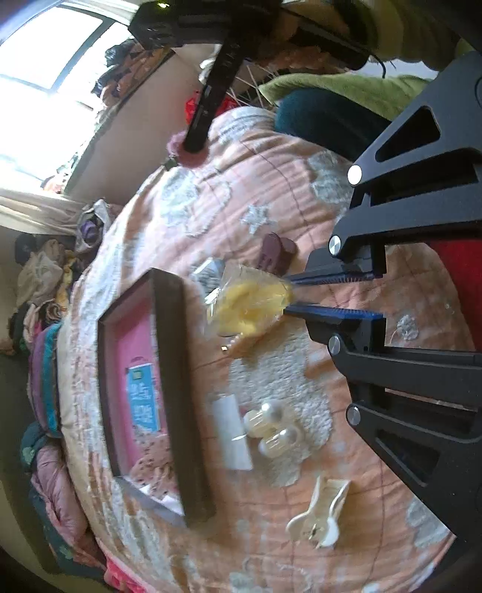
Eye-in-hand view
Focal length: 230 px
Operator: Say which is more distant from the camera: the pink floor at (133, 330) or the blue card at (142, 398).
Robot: the pink floor
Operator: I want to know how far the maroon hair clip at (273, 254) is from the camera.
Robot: 0.194 meters
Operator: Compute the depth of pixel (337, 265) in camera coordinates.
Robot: 0.077 meters
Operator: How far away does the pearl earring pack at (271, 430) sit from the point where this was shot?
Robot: 0.145 meters
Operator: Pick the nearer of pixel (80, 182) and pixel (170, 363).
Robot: pixel (170, 363)
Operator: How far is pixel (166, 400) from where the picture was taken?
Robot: 0.194 meters
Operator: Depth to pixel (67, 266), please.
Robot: 1.430 meters
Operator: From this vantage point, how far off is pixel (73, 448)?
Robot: 0.586 meters
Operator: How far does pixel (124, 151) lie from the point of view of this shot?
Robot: 1.256 meters
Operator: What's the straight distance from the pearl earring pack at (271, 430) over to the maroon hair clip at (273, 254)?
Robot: 0.143 meters
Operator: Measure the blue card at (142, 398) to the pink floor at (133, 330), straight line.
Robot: 0.109 meters
